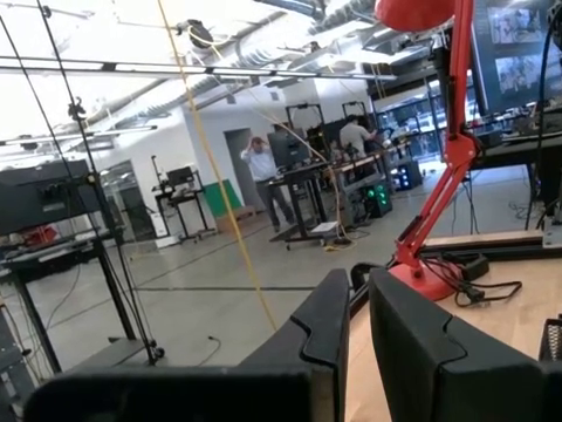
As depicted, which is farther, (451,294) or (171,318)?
(171,318)

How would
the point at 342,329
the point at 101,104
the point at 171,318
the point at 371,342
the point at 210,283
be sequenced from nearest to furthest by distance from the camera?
the point at 342,329 < the point at 371,342 < the point at 171,318 < the point at 210,283 < the point at 101,104

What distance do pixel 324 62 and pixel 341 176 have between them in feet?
6.26

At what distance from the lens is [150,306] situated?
13.508 ft

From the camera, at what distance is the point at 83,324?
149.95 inches

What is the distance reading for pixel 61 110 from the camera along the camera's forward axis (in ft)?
15.38

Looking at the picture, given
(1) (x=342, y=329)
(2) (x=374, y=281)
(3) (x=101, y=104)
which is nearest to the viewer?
(1) (x=342, y=329)

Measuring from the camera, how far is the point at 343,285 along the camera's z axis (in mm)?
92

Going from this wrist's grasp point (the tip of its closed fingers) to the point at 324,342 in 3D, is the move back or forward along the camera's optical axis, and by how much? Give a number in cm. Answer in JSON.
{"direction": "back", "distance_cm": 4.3}

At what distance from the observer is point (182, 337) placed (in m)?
3.08

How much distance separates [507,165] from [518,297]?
79.7 cm

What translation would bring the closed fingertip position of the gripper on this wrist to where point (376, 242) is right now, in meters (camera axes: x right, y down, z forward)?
(1.032, 0.321, 3.970)

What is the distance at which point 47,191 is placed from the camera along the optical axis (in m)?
2.40

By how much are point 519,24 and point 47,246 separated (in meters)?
2.70

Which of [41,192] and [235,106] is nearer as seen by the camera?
[41,192]

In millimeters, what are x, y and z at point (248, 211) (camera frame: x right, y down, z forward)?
(-501, 12, 6229)

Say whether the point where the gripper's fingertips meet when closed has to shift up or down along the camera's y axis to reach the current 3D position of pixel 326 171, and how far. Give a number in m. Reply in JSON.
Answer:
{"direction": "up", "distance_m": 0.521}

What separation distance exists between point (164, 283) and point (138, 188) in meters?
1.85

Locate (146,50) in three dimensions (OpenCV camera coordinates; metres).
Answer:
(-1.544, -1.859, 4.581)

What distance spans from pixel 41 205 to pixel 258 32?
3.83 metres

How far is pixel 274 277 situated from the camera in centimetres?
391.7

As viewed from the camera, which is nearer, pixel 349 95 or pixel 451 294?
pixel 451 294

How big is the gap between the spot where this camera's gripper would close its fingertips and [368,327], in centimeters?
52.2

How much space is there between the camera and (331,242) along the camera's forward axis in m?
4.55

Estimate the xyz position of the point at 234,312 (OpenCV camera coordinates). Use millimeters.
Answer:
(-386, 868, 3287)

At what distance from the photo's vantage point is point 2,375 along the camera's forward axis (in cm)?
192.8

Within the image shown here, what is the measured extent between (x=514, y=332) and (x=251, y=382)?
0.54 meters
